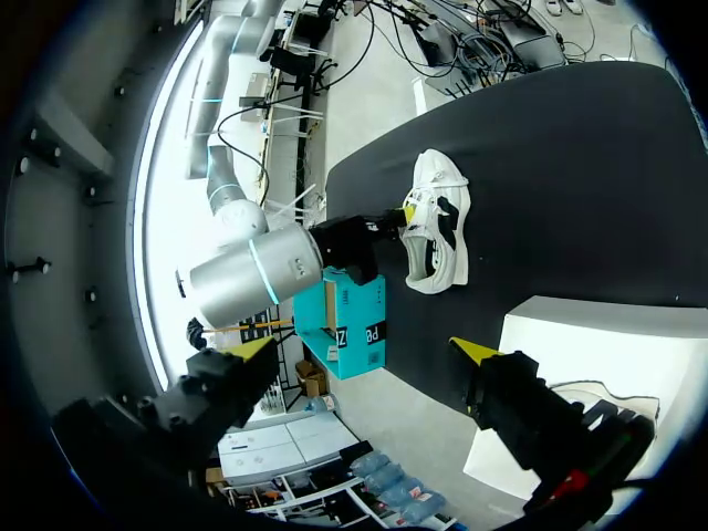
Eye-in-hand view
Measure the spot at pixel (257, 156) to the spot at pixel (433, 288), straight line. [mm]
3447 mm
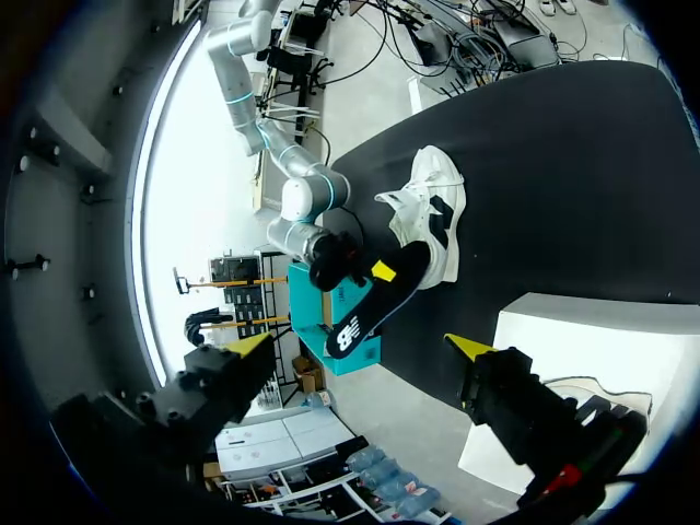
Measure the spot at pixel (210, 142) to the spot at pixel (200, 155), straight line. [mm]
247 mm
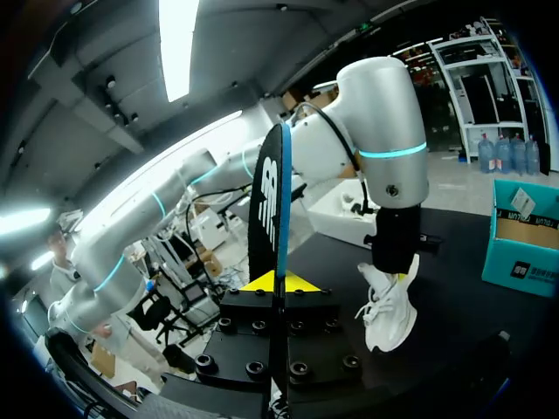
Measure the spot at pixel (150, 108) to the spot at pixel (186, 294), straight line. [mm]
3578 mm
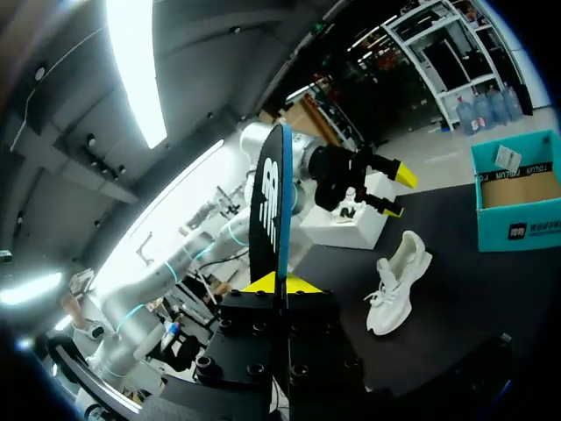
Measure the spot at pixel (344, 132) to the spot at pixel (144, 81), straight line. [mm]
3320 mm
